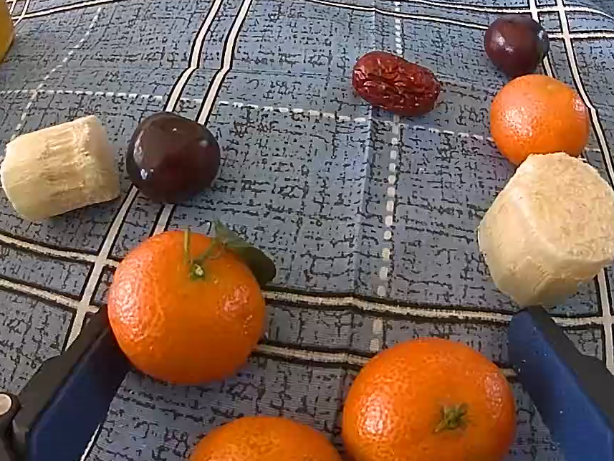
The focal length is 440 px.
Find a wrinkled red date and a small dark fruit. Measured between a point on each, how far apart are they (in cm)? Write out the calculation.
Wrinkled red date: pixel (387, 80), depth: about 14.7 cm
Small dark fruit: pixel (172, 155), depth: about 12.4 cm
Offset across the image: about 7.1 cm
Depth offset = 14.7 - 12.4 = 2.3 cm
Distance = sqrt(offset across the image^2 + depth offset^2) = sqrt(7.1^2 + 2.3^2) = 7.5 cm
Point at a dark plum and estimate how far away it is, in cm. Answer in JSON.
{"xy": [514, 41], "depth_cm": 16.1}
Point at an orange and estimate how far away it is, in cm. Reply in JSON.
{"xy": [430, 414], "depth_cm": 7.3}
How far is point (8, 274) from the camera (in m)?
0.117
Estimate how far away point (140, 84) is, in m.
0.166
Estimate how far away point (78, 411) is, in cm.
7.1
